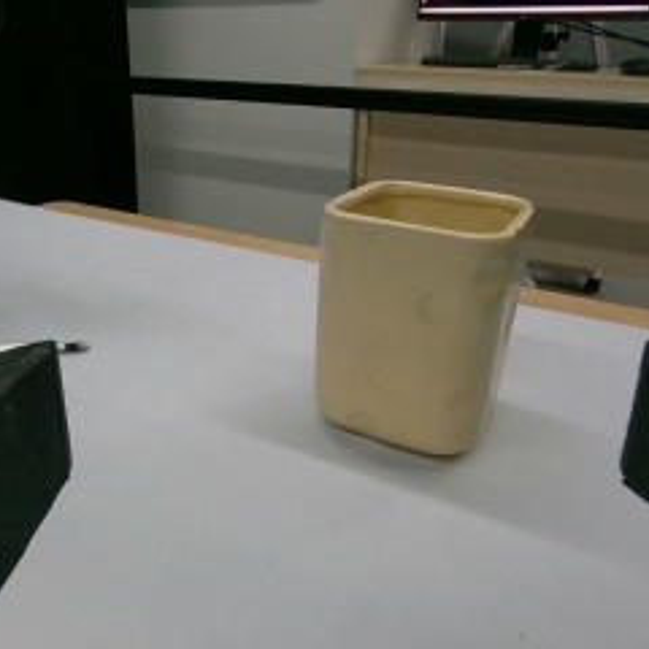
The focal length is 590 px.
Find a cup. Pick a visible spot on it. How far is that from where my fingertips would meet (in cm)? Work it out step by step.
Where the fingertips would meet: at (337, 358), depth ~ 11.2 cm
Cup: at (420, 242), depth ~ 22.7 cm
Ahead = object depth - fingertip depth = 22.7 - 11.2 = 11.5 cm
Right of the fingertips ~ 4.1 cm
Down from the fingertips ~ -3.8 cm
Total distance = sqrt(ahead**2 + right**2 + down**2) = sqrt(11.5**2 + 4.1**2 + (-3.8)**2) = 12.8 cm
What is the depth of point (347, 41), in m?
1.429
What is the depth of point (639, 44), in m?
1.587
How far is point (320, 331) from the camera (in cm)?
27.2
